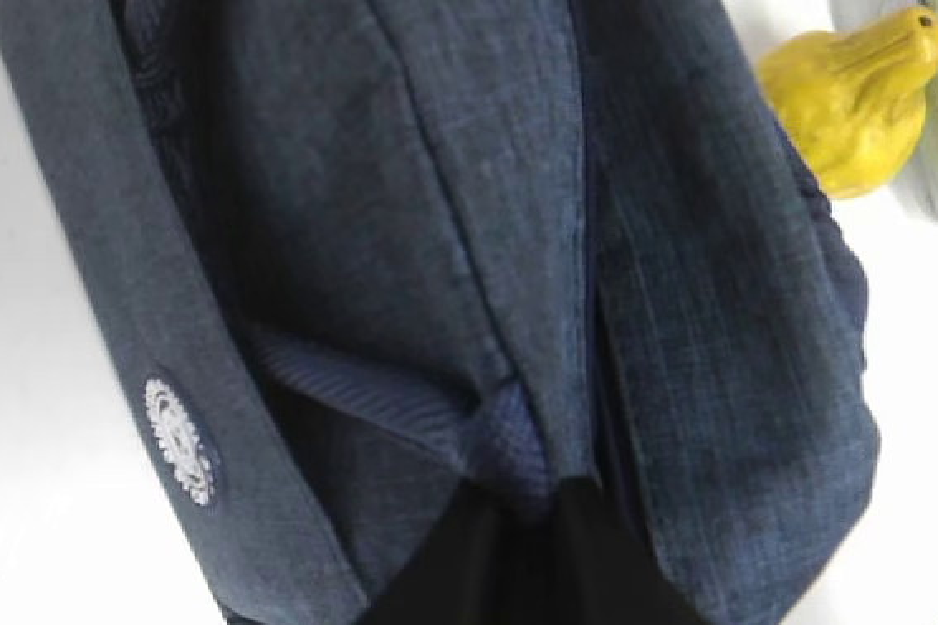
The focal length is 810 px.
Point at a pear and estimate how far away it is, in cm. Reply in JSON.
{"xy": [849, 91], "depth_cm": 31.8}
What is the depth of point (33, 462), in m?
0.255
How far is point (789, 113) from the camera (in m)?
0.331
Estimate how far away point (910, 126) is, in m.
0.328
